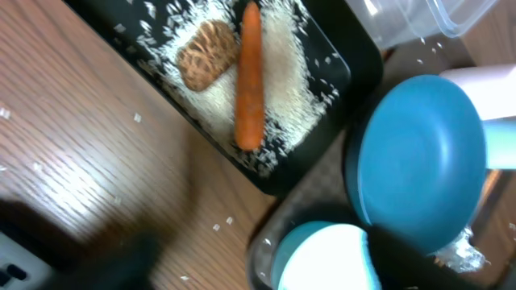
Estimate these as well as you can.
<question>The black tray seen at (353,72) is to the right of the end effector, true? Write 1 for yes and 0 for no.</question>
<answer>1</answer>
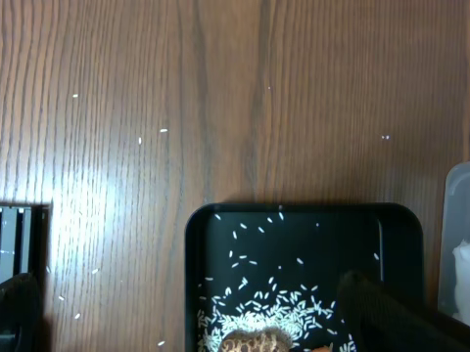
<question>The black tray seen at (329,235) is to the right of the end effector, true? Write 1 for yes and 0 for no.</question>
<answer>1</answer>
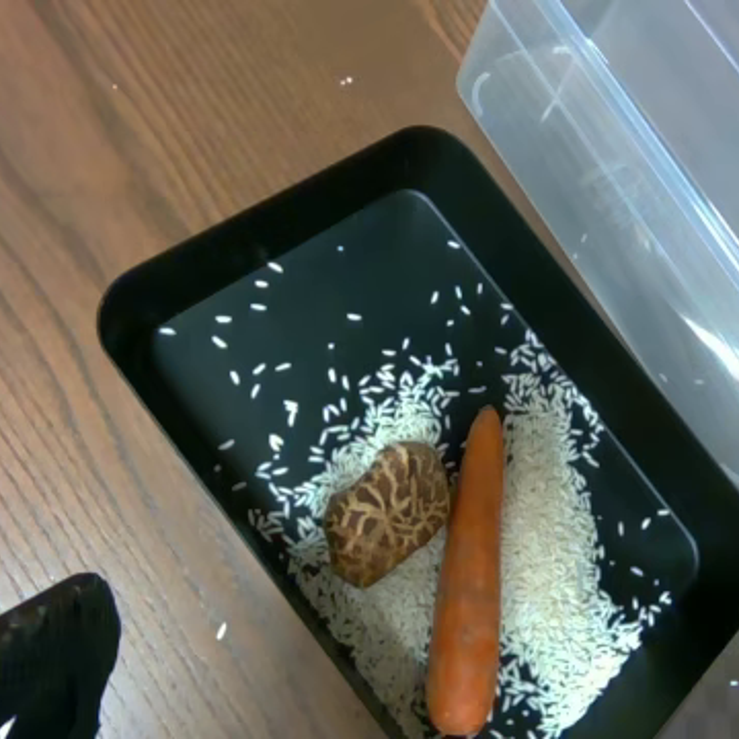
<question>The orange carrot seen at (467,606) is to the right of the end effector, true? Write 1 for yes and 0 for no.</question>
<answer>1</answer>
